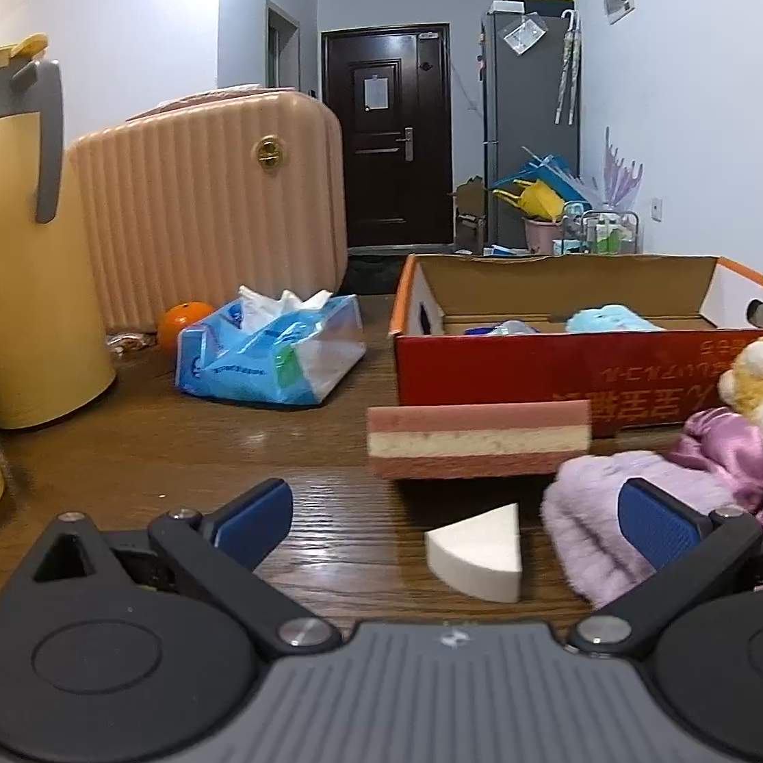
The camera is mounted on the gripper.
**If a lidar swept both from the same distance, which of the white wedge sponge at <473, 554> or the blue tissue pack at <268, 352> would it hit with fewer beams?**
the white wedge sponge

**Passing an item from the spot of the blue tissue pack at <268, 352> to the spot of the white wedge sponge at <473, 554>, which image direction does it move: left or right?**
right

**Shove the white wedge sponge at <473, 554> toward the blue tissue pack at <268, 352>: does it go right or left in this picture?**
left

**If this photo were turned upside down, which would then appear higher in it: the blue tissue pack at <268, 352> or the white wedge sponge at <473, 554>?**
the white wedge sponge

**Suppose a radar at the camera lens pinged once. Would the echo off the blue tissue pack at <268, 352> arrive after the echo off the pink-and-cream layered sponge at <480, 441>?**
yes

